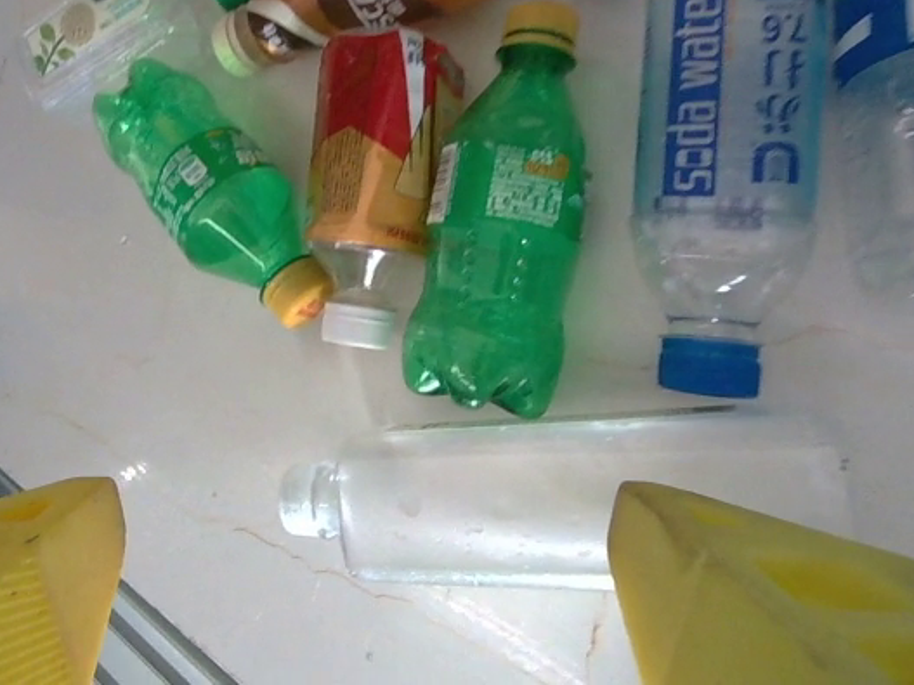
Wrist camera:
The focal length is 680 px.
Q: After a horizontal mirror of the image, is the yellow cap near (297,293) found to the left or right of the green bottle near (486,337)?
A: Right
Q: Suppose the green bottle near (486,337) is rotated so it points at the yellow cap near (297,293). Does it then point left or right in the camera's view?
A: Left
